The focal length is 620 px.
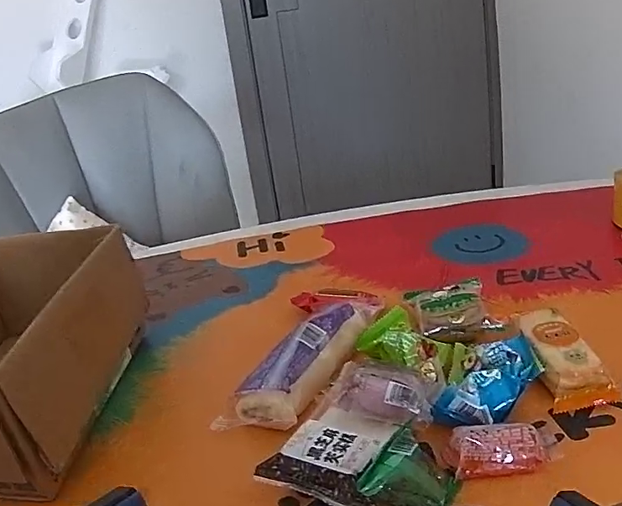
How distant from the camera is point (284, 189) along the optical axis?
6.819 ft

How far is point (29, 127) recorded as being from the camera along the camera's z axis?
0.973 meters

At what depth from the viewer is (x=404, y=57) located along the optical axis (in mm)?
1931

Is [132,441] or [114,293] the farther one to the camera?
[114,293]

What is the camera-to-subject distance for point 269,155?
202.6 cm

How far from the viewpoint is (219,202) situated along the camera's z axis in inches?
41.88

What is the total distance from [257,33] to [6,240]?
1.542m

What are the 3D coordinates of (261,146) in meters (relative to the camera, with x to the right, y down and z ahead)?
(-0.160, -0.344, 2.008)

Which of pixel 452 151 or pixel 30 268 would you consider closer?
pixel 30 268

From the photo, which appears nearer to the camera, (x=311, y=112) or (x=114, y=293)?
(x=114, y=293)

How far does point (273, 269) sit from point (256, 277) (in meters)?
0.019

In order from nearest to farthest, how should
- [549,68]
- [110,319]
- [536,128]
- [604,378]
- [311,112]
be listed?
[604,378] < [110,319] < [549,68] < [536,128] < [311,112]

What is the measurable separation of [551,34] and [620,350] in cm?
136.2

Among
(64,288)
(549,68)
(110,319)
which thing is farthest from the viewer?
(549,68)

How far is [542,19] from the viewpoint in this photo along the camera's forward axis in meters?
1.540

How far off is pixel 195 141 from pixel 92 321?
0.690 m

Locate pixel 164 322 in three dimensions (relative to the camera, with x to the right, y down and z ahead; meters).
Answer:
(-0.124, 0.056, 0.517)

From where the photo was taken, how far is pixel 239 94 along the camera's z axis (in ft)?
6.332

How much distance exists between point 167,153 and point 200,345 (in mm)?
652

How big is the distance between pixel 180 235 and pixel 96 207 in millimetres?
158

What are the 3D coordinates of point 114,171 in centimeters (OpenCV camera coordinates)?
(-33.6, -14.7, 104.1)

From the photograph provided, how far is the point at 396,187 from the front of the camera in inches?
83.09

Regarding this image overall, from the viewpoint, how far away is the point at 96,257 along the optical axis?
16.39 inches
